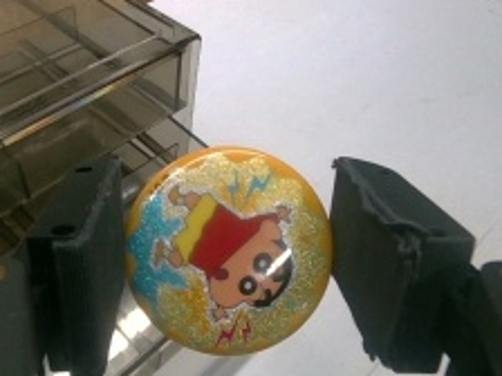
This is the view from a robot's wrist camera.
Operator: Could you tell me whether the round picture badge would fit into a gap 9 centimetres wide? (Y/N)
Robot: Y
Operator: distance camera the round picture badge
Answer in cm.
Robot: 9.4 centimetres
